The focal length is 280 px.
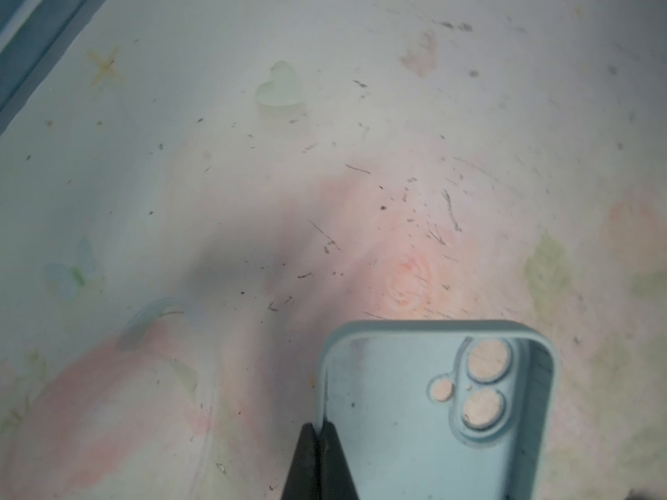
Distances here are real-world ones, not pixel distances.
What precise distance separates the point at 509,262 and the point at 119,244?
0.897ft

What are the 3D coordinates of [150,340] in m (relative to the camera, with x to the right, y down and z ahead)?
(-0.130, 0.060, 0.187)

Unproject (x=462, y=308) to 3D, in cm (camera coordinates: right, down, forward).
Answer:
(8.5, 3.7, 19.0)

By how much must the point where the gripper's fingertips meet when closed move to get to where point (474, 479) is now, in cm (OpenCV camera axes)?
(6.7, 3.3, 2.7)

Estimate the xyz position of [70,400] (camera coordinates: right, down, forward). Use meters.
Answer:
(-0.189, 0.100, 0.181)

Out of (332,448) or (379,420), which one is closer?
(332,448)

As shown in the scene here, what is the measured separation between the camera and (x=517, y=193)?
200 millimetres

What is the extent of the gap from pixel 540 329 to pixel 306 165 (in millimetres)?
187

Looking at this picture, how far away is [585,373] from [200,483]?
26.3cm

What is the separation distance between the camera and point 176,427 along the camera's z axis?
0.588 feet

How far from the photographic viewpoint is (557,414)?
18.2 cm

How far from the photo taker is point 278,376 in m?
0.184

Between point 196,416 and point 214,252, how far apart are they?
0.350ft

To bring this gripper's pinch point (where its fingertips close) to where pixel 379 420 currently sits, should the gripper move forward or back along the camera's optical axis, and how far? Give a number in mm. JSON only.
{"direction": "forward", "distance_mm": 17}

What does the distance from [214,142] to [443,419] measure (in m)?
0.211

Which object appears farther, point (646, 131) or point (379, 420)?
point (646, 131)

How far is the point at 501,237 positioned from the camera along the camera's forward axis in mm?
196

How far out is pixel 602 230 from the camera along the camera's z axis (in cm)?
19.7

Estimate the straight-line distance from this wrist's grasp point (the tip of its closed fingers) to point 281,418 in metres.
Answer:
0.107

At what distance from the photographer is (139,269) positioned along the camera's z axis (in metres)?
0.193

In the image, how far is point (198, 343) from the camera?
187 mm

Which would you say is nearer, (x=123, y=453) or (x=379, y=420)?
(x=379, y=420)

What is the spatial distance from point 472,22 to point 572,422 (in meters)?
0.259

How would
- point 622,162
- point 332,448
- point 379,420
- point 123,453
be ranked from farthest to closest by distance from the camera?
1. point 622,162
2. point 123,453
3. point 379,420
4. point 332,448

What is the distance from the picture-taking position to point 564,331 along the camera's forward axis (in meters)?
0.189

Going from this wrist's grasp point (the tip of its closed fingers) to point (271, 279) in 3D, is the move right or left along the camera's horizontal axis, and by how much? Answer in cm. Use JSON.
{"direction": "left", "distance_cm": 3.7}

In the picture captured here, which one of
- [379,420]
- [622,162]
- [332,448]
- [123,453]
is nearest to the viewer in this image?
[332,448]
